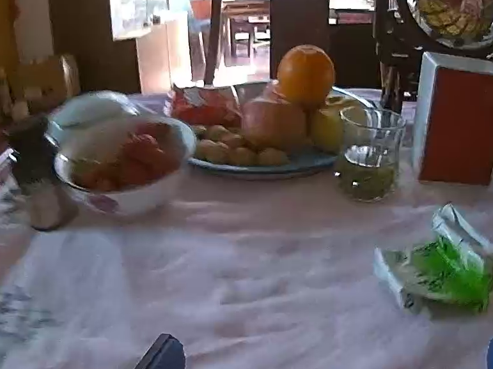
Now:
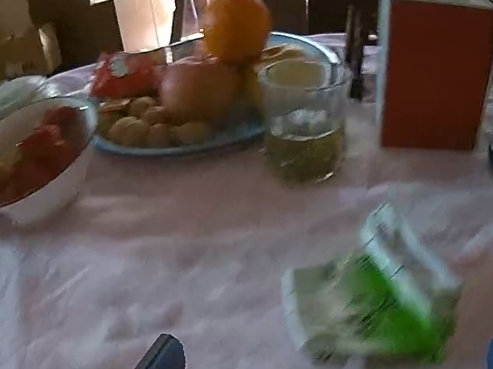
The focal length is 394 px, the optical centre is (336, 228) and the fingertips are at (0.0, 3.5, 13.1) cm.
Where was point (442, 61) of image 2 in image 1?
[469, 115]
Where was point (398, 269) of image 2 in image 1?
[461, 243]
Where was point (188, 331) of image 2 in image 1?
[292, 297]
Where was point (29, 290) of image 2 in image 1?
[135, 266]
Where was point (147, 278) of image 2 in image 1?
[251, 260]
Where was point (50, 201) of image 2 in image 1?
[148, 199]
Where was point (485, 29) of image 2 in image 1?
out of view
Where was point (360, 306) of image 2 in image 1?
[426, 276]
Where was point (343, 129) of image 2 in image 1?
[397, 162]
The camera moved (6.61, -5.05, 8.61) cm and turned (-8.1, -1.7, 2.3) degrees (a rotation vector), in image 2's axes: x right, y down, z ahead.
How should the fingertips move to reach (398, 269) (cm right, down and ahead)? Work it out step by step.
Match in image 1: (461, 243)
Lens distortion: small
Corrected for the turn = (461, 243) rotated by (8.1, 1.7, -2.3) degrees = (474, 182)
Shift in y = 182 - 269 = -87 px
Pixels from centre = 182 - 228 = -46 px
Depth = (focal length * move down - pixels from centre * move ahead) / shift = (394 * (-5.05) - (-46) * 8.61) / (-87) = (-1989.7 - (-396.06)) / (-87) = -1593.64 / (-87) = 18.3 cm
Right of the camera = (x - centre x) * depth / focal length = (398 - 336) * 18.3 / 394 = 2.9 cm
Down from the camera = (y - centre y) * depth / focal length = (269 - 228) * 18.3 / 394 = 1.9 cm
Offset = (right, down, depth) - fingertips = (2.9, 1.9, 18.3) - (0.0, 3.5, 13.1) = (2.9, -1.6, 5.2) cm
Would closing now pinch that exact spot? no
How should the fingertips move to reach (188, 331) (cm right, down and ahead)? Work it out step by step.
Match in image 1: (292, 297)
Lens distortion: too large to triangulate
Estimated depth ≈ 21.5 cm
Right of the camera ≈ -8.7 cm
Down from the camera ≈ 6.1 cm
Offset = (right, down, depth) - fingertips = (-8.7, 6.1, 21.5) - (0.0, 3.5, 13.1) = (-8.7, 2.6, 8.4) cm
Would closing now pinch that exact spot? no
